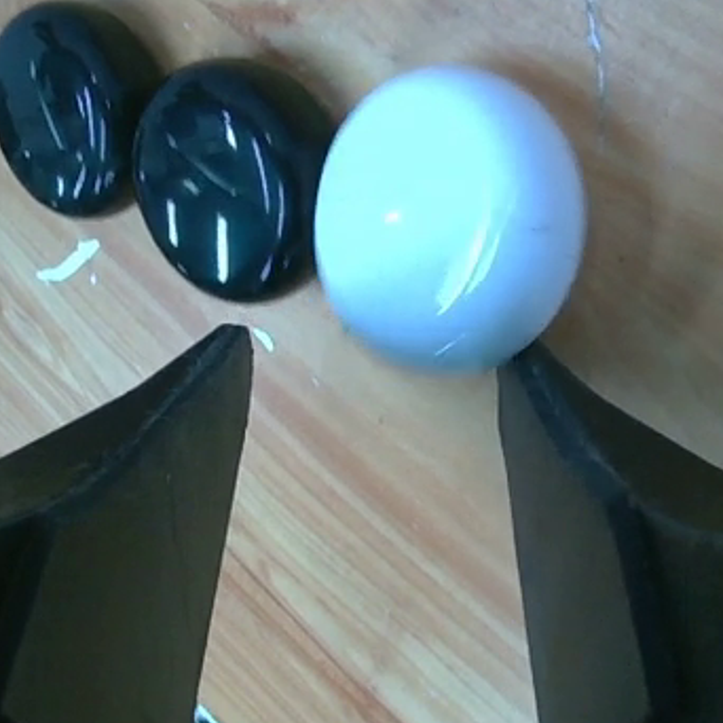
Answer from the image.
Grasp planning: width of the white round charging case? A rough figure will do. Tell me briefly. 4 cm
